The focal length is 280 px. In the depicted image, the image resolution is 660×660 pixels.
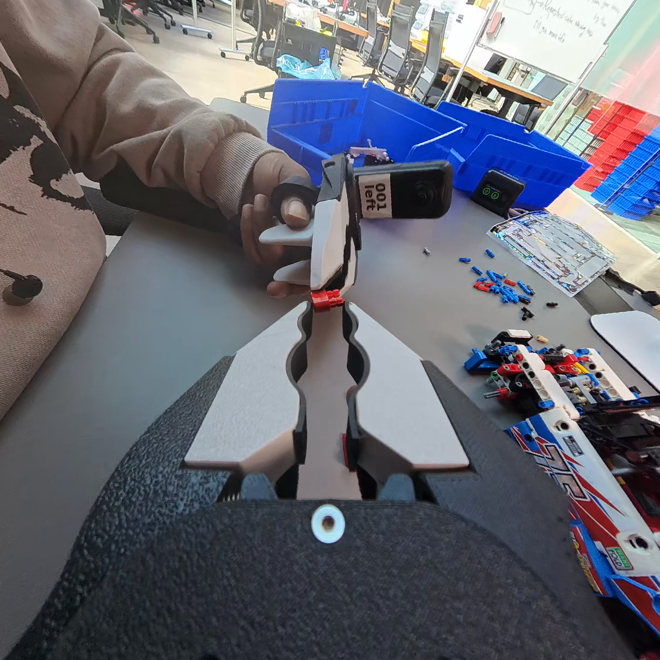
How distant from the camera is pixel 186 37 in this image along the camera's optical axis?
3605mm

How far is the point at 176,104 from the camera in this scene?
253 mm

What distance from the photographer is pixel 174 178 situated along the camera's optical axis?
26.7cm

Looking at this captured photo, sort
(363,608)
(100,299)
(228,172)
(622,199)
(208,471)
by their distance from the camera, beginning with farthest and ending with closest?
1. (622,199)
2. (228,172)
3. (100,299)
4. (208,471)
5. (363,608)

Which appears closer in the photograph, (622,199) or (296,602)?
(296,602)

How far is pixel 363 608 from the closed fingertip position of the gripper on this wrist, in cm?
12.5

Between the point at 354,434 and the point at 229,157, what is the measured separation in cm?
26.6

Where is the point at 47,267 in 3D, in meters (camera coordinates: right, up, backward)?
(-0.183, 0.041, -0.180)

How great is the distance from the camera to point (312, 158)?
0.386 m

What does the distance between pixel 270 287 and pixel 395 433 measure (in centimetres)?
16.0

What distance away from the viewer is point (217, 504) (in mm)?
52

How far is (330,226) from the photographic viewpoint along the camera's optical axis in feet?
0.533

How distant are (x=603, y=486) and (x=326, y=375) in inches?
7.33

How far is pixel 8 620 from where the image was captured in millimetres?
112

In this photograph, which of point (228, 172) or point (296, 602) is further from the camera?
point (228, 172)

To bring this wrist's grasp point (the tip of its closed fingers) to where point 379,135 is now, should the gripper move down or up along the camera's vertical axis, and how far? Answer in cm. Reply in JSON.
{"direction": "up", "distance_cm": 38.8}

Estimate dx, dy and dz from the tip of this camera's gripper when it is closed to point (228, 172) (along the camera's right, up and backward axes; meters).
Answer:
(-0.091, 0.126, -0.094)

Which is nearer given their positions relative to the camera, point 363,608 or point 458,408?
point 363,608

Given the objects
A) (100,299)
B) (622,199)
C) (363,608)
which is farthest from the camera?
(622,199)

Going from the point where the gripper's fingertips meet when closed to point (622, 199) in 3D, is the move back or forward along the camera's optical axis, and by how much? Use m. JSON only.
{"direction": "forward", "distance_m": 3.526}

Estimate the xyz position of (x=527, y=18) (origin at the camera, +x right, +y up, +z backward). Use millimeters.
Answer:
(1436, 2268, -2017)

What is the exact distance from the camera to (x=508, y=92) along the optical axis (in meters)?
2.640

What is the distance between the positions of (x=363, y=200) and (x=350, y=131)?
40.2 cm

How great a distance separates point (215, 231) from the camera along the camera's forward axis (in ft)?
0.977

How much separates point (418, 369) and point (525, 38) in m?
3.320

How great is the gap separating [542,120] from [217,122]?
179.07 inches

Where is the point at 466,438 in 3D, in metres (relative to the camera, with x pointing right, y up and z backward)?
(0.034, -0.027, -0.069)
